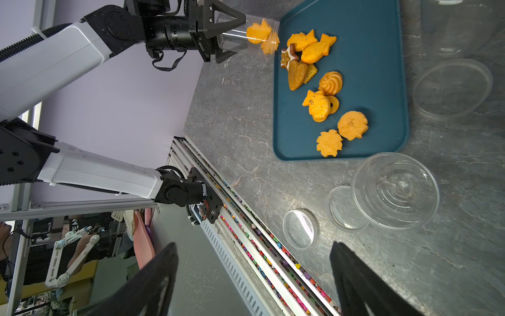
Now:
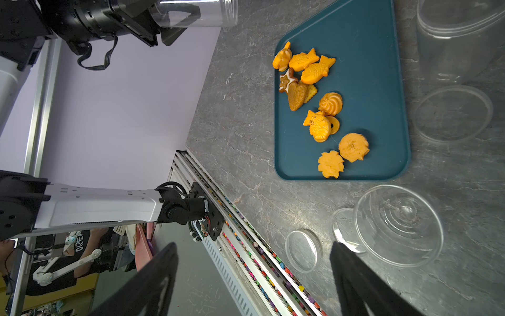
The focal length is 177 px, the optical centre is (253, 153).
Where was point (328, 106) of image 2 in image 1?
[328, 85]
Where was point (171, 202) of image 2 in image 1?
[170, 181]
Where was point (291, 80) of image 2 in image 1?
[292, 58]
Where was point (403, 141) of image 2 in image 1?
[401, 118]
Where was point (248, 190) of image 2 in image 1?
[246, 173]
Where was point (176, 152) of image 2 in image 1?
[174, 138]
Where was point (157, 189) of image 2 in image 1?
[157, 170]
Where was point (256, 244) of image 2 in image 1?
[253, 226]
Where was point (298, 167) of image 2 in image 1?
[297, 148]
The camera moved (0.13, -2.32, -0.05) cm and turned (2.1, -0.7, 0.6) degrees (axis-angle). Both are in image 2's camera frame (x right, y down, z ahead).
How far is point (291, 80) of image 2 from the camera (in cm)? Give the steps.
In image 1: (292, 58)
Lens distortion: small, but non-square pixels can throw off triangulation
Depth ≈ 36.5 cm
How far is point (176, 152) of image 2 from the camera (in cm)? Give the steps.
In image 1: (174, 138)
Lens distortion: small
Corrected for the turn = (174, 138) rotated by (-2.1, 0.7, -0.6) degrees = (177, 145)
Disparity in y = 145 − 152 = -7 px, too small to triangulate
Depth ≈ 74.2 cm
